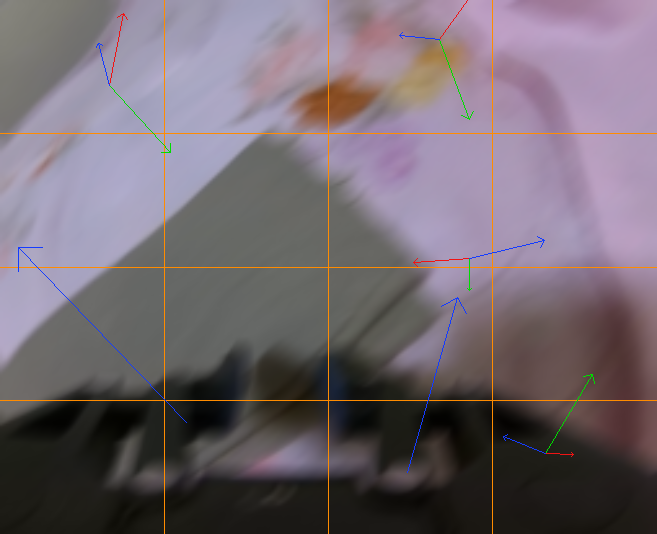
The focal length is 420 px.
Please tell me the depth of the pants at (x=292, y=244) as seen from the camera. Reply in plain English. Close to 206 millimetres.
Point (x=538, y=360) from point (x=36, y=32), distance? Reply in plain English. ~2026 millimetres
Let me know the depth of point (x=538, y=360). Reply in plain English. Estimated at 142 millimetres.
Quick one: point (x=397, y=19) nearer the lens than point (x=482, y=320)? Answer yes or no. no
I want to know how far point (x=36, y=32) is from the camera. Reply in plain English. Close to 1261 millimetres.
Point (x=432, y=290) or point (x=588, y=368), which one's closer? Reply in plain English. The nearer one is point (x=588, y=368).
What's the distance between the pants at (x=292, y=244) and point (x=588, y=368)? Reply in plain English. 146 millimetres
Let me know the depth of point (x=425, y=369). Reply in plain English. About 158 millimetres.
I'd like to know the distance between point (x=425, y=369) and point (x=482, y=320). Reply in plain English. My estimate is 31 millimetres.
